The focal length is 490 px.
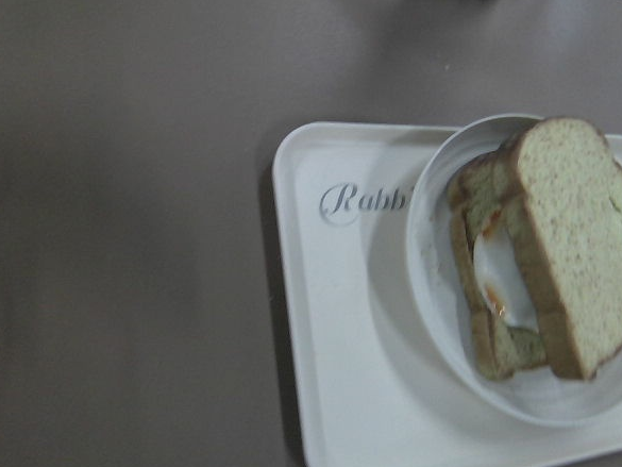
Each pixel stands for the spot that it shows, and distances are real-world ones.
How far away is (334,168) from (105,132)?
0.429 feet

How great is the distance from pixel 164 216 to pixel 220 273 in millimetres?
43

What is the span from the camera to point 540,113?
37.2cm

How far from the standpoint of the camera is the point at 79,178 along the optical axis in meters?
0.257

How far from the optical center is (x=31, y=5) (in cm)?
26.9

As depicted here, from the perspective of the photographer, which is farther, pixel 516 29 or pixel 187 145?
pixel 516 29

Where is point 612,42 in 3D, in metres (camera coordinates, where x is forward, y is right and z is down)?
(0.417, 0.255, -0.162)

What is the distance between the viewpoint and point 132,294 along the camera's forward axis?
0.253 meters

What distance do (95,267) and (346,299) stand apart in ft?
0.446

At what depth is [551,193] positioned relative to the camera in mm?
278

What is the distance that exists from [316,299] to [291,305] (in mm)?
16

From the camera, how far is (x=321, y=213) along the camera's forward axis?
0.962ft

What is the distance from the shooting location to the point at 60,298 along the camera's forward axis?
24.2cm

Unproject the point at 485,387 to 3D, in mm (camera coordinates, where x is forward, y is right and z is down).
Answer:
(293, 104, 92)

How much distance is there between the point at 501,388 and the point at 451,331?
47 mm

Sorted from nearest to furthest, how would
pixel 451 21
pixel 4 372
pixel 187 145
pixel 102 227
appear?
pixel 4 372 < pixel 102 227 < pixel 187 145 < pixel 451 21

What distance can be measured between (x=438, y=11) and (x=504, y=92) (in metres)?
0.076

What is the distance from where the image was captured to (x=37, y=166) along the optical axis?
0.827 feet

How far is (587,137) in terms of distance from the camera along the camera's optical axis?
0.296 meters

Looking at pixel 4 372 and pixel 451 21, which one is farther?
pixel 451 21

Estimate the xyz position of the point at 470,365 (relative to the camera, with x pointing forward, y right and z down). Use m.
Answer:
(0.297, 0.096, 0.079)

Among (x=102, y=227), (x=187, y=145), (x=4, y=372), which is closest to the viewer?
(x=4, y=372)

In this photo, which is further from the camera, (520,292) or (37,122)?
(520,292)
